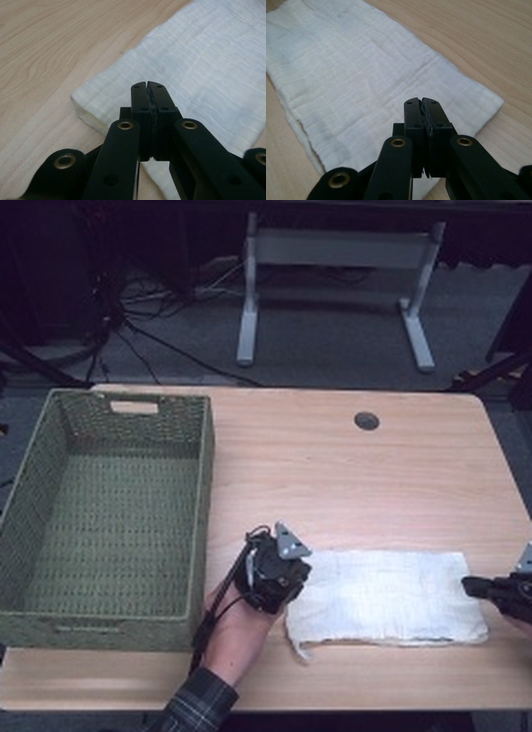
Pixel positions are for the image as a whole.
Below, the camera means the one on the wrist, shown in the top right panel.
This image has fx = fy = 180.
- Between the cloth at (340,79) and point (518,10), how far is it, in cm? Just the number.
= 22.8
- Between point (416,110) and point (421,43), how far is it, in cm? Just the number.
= 12.3
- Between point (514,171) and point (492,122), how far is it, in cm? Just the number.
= 3.9
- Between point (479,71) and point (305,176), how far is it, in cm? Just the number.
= 17.6
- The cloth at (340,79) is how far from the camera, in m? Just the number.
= 0.177
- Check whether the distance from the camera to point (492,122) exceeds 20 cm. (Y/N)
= N
